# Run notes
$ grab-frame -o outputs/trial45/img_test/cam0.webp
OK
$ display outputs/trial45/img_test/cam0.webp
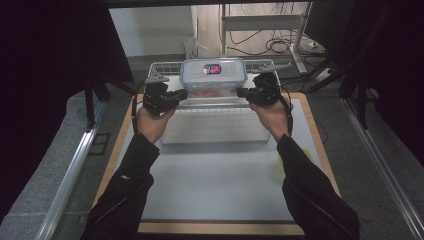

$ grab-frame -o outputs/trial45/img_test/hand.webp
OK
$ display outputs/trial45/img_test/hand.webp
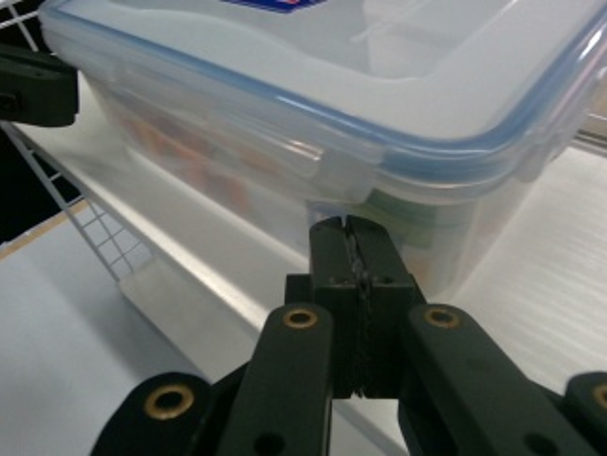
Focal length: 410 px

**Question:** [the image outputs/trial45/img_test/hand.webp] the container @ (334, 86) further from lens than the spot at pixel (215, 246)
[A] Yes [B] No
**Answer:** [B]

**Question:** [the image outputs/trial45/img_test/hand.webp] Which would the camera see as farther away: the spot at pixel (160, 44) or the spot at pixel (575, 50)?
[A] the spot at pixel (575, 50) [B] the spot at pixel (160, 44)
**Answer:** [B]

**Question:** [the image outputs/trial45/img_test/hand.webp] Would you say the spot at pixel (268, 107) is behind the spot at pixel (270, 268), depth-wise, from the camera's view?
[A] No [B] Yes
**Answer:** [A]

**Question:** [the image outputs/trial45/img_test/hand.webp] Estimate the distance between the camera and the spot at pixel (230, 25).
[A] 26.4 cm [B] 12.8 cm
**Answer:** [B]

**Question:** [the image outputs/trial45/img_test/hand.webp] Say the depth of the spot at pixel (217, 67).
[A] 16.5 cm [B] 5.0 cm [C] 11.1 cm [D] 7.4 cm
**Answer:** [C]

